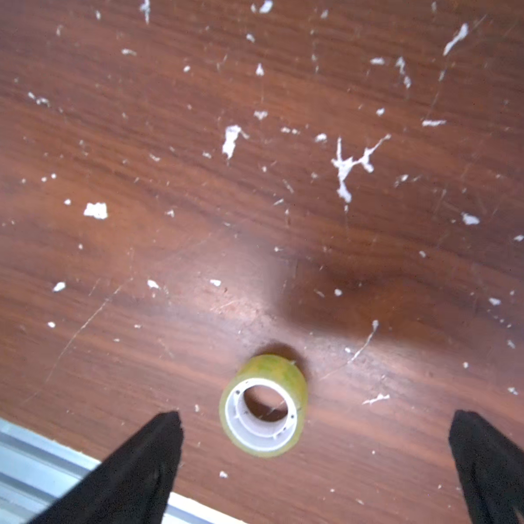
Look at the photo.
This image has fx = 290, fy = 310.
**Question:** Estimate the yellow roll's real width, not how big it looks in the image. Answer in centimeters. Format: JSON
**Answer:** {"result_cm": 4.1}

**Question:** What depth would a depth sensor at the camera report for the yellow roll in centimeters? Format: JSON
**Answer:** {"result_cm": 14.9}

